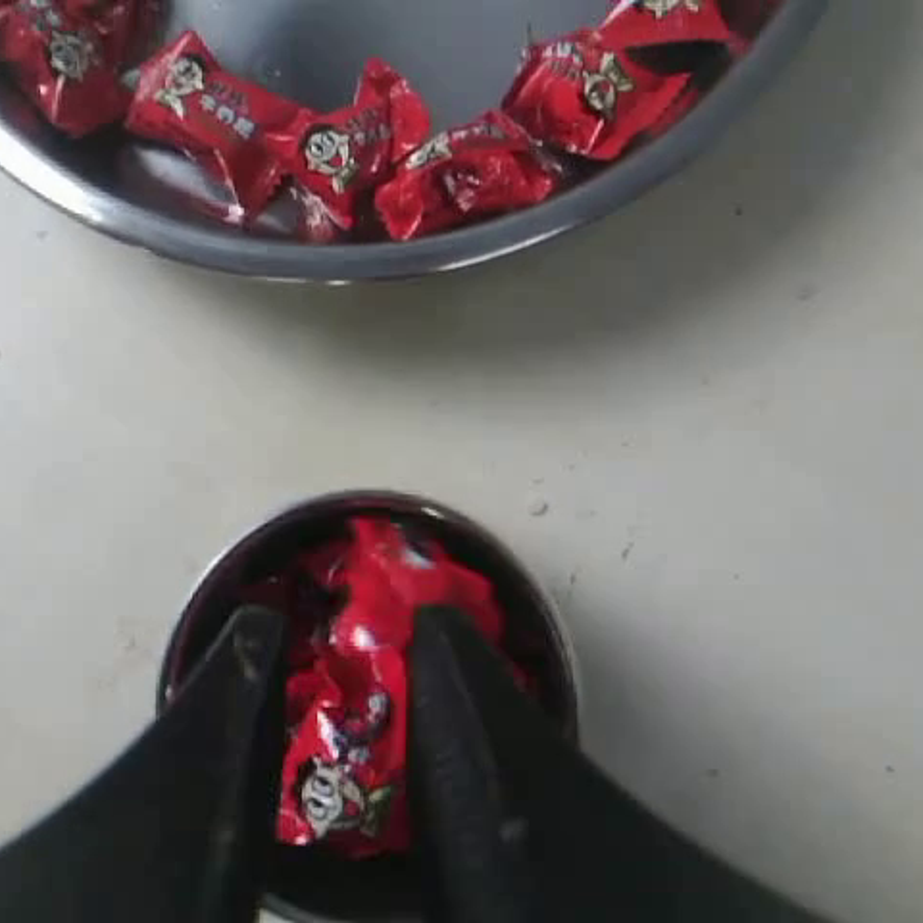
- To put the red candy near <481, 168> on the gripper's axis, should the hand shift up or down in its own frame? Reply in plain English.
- In the end effector's frame, the vertical direction toward the red candy near <481, 168> is up.
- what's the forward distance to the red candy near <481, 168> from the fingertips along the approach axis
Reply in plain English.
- For the fingertips to be even with the red candy near <481, 168>, the arm must advance 12.1 centimeters.
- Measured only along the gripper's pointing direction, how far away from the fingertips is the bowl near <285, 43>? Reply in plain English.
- The axial distance from the jaws to the bowl near <285, 43> is 16.3 centimeters.
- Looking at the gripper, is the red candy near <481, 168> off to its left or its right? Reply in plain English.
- In this image, the red candy near <481, 168> sits on the gripper's right.
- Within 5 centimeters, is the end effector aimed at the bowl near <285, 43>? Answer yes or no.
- No
